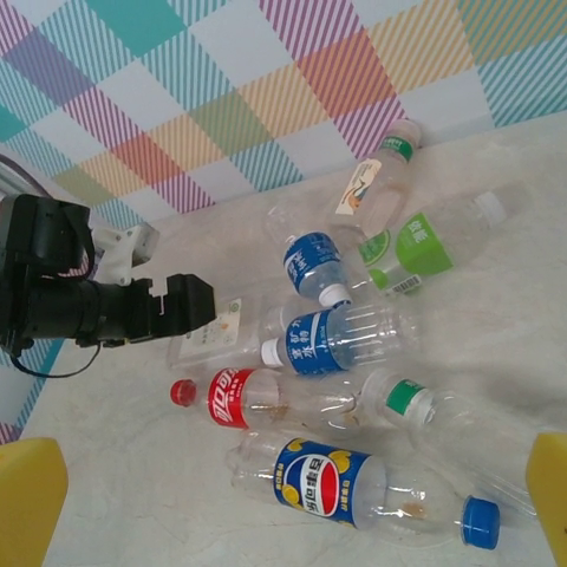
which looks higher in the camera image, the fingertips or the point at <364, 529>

the fingertips

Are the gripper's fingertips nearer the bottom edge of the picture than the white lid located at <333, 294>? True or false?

true

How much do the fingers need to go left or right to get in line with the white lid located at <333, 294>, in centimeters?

right: 4.5

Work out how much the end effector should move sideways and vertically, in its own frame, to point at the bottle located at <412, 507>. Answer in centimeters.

right: 10.0 and down: 25.6

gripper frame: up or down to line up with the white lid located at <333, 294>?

down

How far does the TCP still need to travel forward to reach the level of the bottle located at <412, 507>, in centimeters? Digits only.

19.0

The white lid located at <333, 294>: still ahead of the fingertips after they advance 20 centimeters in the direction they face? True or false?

true

